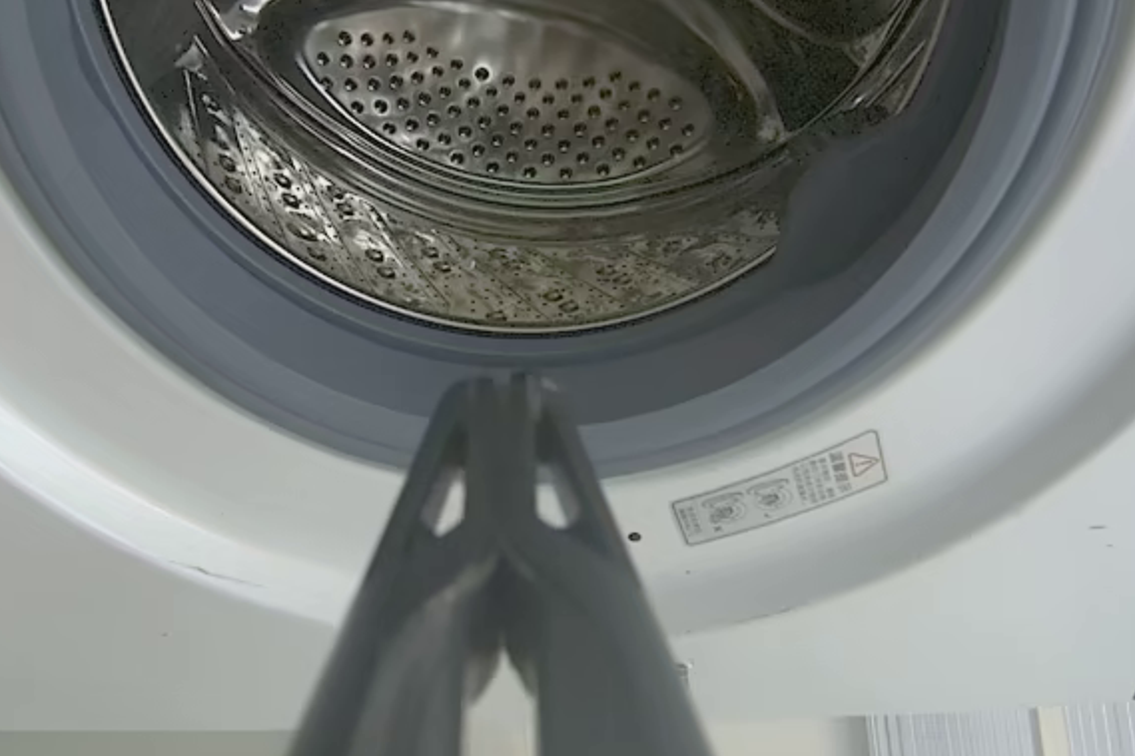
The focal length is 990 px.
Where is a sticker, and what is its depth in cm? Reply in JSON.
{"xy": [838, 471], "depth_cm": 37.3}
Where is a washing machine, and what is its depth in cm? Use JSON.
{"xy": [32, 68], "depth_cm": 31.2}
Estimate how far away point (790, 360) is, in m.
0.344
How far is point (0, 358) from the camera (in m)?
0.372
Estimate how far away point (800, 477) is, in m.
0.377
